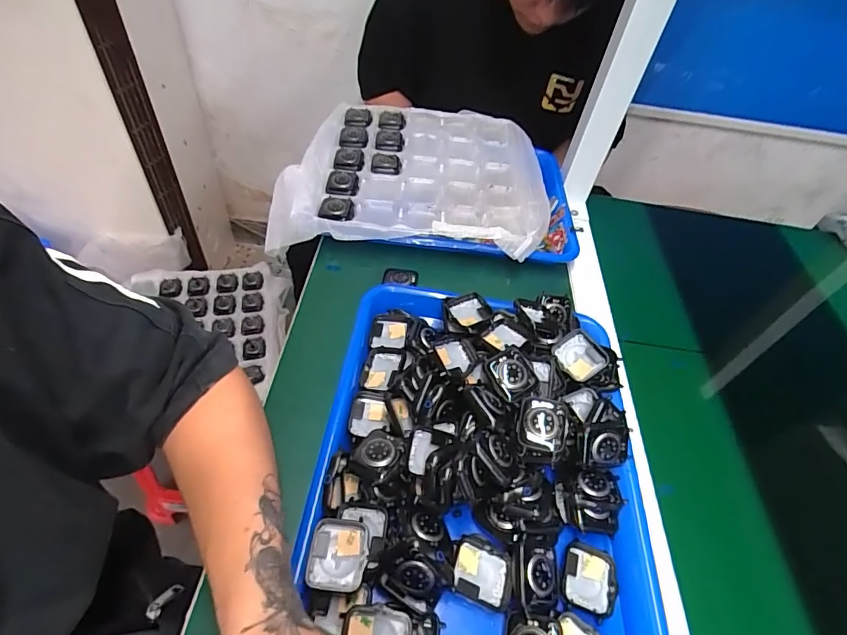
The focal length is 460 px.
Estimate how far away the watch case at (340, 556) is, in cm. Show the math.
Edges: (336, 518), (336, 592)
Physical size ≈ 4.9 cm
Size in pixels = 592 - 518 = 74 px
Distance = focal length * physical size / size in pixels = 460 * 4.9 / 74 = 30.5 cm
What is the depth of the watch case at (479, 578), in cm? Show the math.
Edges: (482, 538), (482, 605)
Physical size ≈ 4.6 cm
Size in pixels = 605 - 538 = 67 px
Distance = focal length * physical size / size in pixels = 460 * 4.6 / 67 = 31.6 cm
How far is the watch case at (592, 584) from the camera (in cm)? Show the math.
Edges: (589, 546), (589, 612)
Physical size ≈ 4.8 cm
Size in pixels = 612 - 546 = 66 px
Distance = focal length * physical size / size in pixels = 460 * 4.8 / 66 = 33.5 cm
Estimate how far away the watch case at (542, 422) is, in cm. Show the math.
Edges: (542, 398), (542, 451)
Physical size ≈ 4.1 cm
Size in pixels = 451 - 398 = 53 px
Distance = focal length * physical size / size in pixels = 460 * 4.1 / 53 = 35.6 cm
